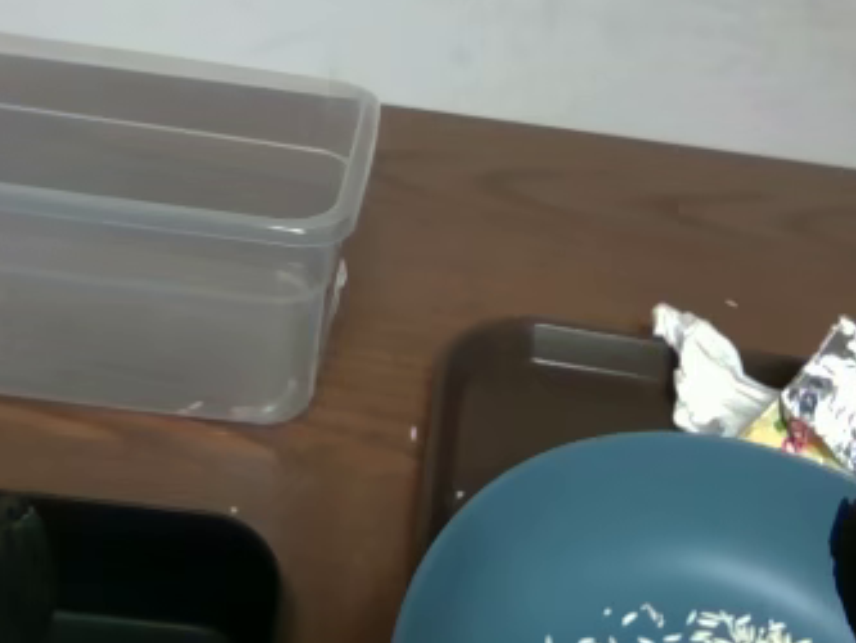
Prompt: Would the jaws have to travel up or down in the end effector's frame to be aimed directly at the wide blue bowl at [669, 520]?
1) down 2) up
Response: 1

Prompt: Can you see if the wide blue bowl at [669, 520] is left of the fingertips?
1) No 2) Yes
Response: 1

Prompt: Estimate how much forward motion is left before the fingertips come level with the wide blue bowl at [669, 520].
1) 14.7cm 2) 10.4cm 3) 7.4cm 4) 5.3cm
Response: 1

